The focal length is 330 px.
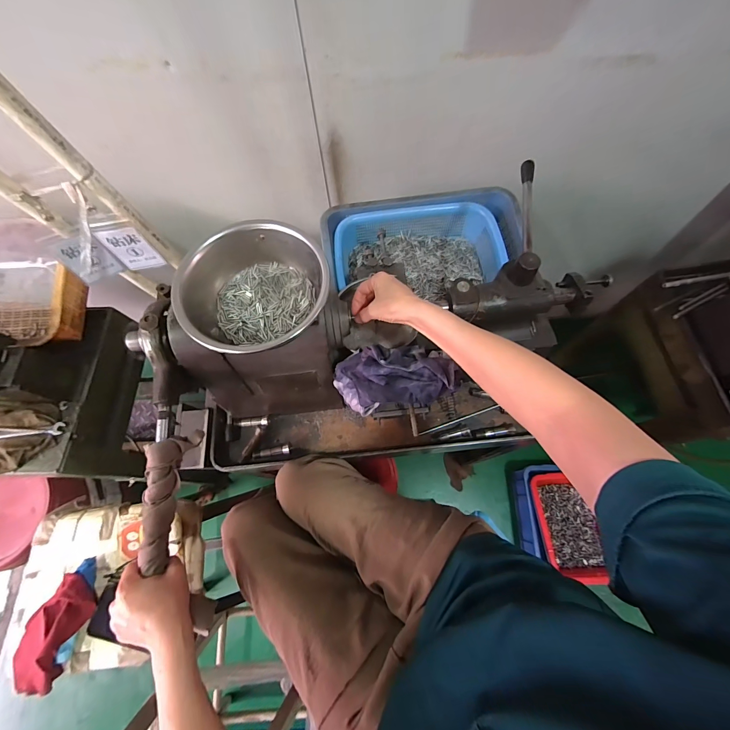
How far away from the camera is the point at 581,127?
2.302 ft

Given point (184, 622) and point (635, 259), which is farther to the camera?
point (635, 259)

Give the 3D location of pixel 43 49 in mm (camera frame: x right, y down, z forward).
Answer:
(-517, -506, 542)

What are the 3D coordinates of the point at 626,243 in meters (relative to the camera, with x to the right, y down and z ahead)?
(0.855, -0.395, 1.063)

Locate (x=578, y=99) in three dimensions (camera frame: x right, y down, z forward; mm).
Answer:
(421, -522, 649)

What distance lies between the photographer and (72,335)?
0.719 m

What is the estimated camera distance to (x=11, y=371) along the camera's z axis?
0.599 metres

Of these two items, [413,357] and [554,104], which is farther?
[554,104]

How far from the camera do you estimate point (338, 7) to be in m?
0.501

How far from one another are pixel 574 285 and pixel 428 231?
1.222ft

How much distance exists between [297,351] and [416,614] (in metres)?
0.381

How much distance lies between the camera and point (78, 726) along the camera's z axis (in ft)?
3.478

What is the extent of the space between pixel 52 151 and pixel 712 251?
1.554 m

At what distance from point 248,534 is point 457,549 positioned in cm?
29.2

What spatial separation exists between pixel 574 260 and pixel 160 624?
1.334 meters

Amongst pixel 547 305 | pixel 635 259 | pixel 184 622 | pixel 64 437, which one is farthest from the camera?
pixel 635 259

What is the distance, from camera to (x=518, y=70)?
596mm

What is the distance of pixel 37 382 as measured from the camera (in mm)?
635

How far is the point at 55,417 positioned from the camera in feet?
2.170

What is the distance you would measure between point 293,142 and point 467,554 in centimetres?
81.9

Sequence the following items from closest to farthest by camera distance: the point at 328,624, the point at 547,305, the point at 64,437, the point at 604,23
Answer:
the point at 328,624, the point at 547,305, the point at 604,23, the point at 64,437

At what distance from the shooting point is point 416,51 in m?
0.556

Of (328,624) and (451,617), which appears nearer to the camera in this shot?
(451,617)
